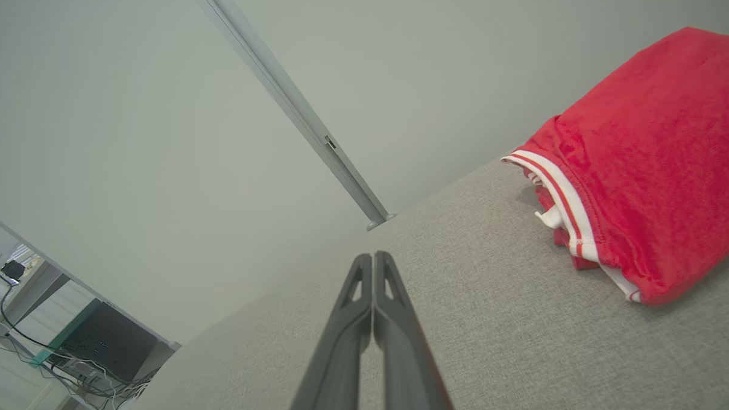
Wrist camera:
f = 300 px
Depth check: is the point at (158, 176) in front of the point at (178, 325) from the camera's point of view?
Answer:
Yes
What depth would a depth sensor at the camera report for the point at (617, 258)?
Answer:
About 189 mm
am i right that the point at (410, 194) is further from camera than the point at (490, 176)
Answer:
Yes
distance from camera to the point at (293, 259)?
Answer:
About 920 mm
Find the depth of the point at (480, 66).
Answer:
About 651 mm
